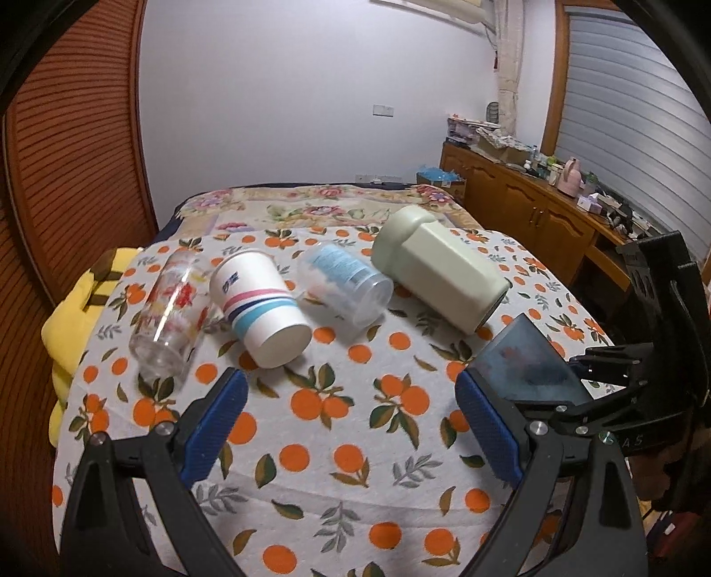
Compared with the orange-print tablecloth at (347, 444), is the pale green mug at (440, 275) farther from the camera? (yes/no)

Yes.

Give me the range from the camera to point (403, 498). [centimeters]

14.2

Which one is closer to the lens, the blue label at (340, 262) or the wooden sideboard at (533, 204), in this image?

blue label

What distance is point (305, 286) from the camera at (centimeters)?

27.2

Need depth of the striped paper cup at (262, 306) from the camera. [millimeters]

192

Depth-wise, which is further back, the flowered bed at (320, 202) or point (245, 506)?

flowered bed at (320, 202)

